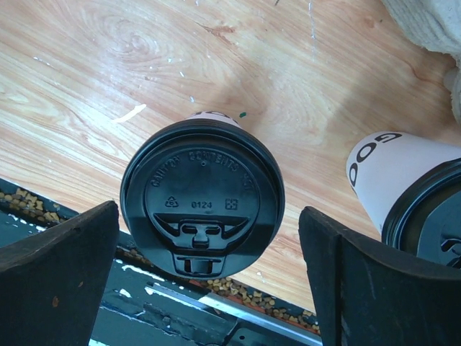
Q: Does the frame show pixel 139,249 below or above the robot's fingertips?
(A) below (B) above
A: A
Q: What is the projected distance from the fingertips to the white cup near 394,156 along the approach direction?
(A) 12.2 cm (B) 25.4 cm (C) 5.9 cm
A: C
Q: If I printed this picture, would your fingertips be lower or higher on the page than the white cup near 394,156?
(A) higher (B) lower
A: B
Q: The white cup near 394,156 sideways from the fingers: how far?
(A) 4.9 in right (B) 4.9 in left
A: A
